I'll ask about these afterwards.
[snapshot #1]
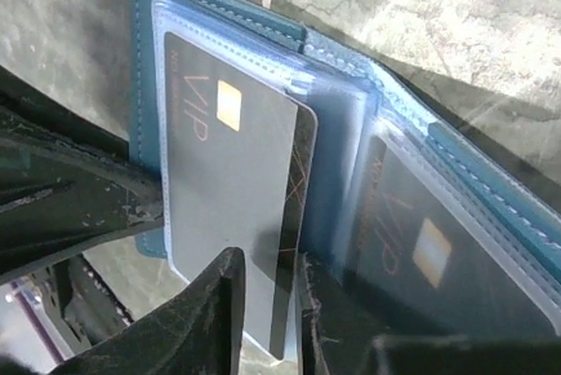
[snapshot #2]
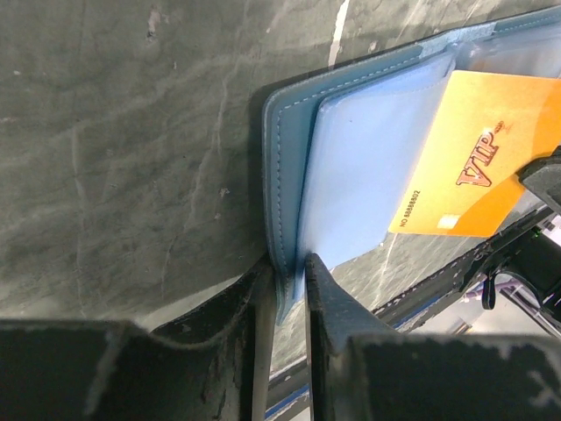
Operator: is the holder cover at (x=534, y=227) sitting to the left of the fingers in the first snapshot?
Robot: nope
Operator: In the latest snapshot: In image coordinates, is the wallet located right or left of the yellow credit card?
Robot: left
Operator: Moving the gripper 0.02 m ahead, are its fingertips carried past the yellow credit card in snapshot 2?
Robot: nope
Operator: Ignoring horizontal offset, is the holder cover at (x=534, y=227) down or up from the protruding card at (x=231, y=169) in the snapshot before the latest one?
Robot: down
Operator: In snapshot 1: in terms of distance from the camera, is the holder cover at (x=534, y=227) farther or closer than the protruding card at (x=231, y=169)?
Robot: closer
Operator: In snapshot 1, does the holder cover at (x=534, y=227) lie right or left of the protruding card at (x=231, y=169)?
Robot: right
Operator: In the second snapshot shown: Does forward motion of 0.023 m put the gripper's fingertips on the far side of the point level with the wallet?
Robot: yep
